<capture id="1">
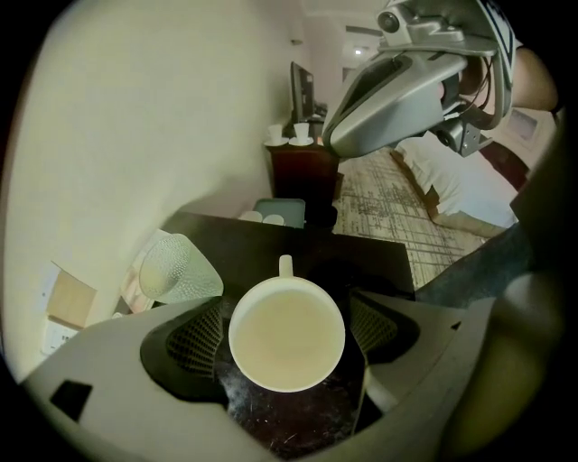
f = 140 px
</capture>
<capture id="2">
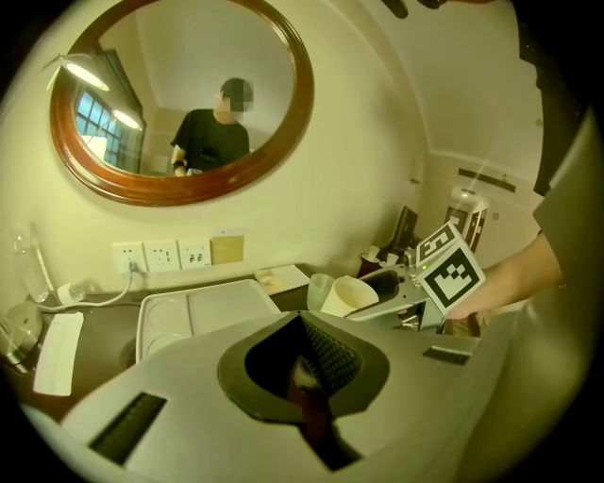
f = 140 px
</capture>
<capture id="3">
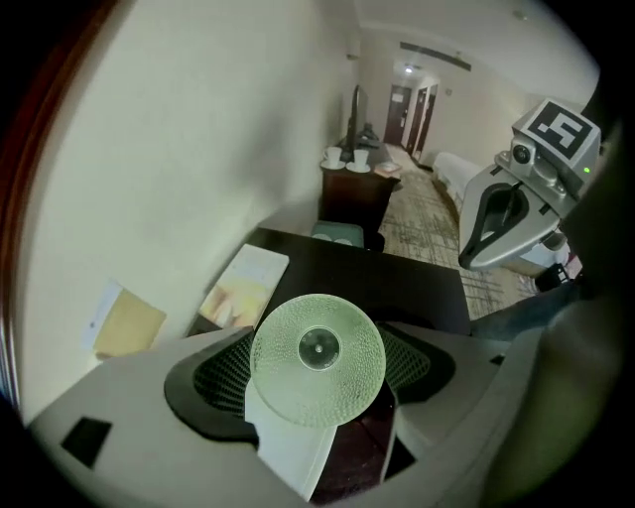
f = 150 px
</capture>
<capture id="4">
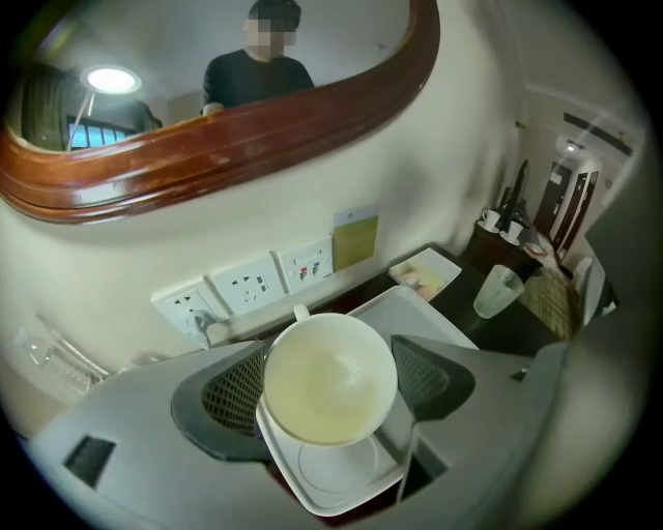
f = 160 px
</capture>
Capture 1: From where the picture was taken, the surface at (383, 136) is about 6.1cm away.
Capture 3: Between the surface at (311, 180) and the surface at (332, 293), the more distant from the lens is the surface at (311, 180).
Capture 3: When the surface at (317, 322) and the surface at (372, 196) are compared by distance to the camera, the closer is the surface at (317, 322).
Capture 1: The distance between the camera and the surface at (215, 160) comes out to 44.8cm.
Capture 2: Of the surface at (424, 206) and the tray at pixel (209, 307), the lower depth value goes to the tray at pixel (209, 307).
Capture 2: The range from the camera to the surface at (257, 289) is 40.7cm.
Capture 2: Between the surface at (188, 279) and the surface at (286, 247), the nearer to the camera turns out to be the surface at (188, 279).
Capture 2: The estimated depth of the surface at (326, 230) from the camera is 71.2cm.
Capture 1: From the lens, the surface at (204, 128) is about 35.8cm away.
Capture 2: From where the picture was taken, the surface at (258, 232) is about 48.0cm away.
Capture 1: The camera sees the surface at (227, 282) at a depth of 19.6cm.
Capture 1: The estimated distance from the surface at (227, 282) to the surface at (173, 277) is 7.9cm.
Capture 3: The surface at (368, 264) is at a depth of 31.6cm.
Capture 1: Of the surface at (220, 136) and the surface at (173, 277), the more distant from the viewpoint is the surface at (220, 136).
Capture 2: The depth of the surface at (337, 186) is 65.6cm.
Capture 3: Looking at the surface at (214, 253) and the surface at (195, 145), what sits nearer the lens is the surface at (195, 145).
